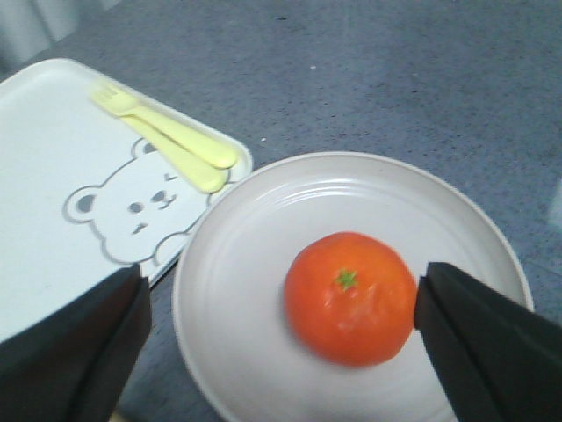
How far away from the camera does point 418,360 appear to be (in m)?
0.238

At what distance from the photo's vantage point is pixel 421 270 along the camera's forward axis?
270mm

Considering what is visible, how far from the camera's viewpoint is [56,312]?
0.082 meters

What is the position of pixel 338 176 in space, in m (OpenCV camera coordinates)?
(0.040, -0.012, 0.302)

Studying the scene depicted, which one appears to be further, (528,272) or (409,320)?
(528,272)

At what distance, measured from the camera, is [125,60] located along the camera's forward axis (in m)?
0.420

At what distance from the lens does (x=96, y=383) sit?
0.276 feet

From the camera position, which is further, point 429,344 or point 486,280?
point 486,280

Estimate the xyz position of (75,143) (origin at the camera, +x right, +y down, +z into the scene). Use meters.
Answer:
(-0.163, -0.039, 0.346)

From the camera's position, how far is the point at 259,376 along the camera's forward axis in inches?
9.27

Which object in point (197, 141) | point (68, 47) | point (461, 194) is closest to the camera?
point (461, 194)

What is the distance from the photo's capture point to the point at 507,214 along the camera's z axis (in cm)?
30.1

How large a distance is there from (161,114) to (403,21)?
270mm

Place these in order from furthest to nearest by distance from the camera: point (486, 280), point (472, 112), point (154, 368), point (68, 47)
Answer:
point (68, 47) > point (472, 112) > point (486, 280) > point (154, 368)

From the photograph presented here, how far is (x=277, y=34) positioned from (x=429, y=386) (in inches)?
13.68

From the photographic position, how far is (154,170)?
12.88 inches

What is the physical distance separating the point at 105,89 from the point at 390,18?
293 millimetres

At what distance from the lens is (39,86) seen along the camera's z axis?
39.1 centimetres

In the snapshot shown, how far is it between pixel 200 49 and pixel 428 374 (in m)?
0.346

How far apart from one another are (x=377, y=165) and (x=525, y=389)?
23.6 cm

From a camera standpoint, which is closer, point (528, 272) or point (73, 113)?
point (528, 272)

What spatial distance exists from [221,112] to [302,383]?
0.747 ft

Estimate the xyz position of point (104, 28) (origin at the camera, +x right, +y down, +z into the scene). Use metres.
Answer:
(-0.183, -0.171, 0.454)
